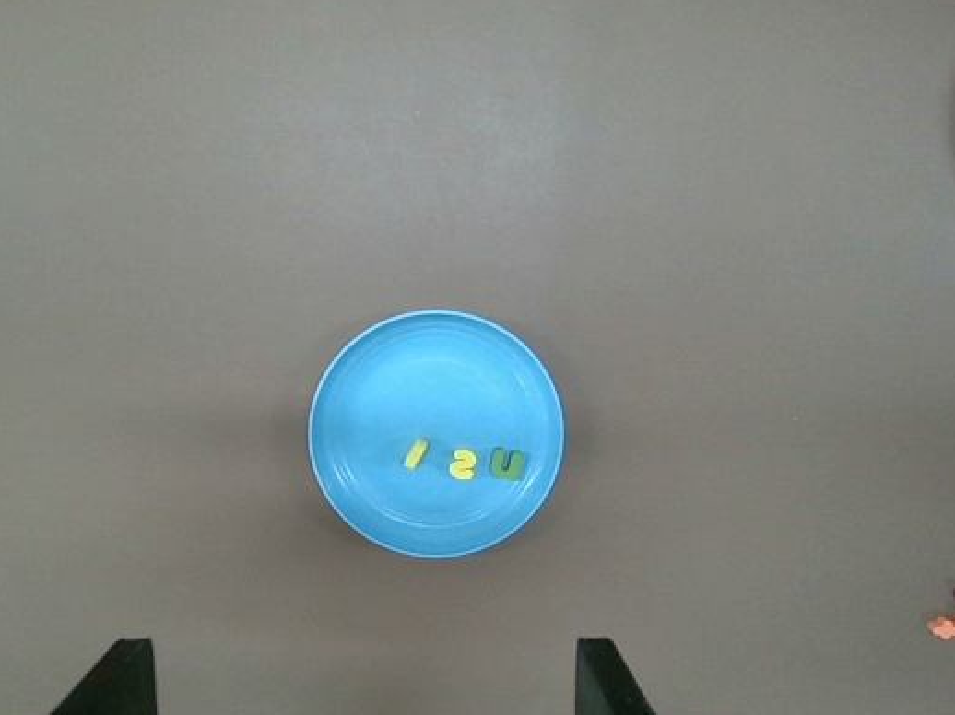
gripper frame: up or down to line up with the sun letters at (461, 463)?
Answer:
down
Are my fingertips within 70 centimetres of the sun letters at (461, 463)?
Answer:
yes
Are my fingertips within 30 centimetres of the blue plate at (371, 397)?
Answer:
no
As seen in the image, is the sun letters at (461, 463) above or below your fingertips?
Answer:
above
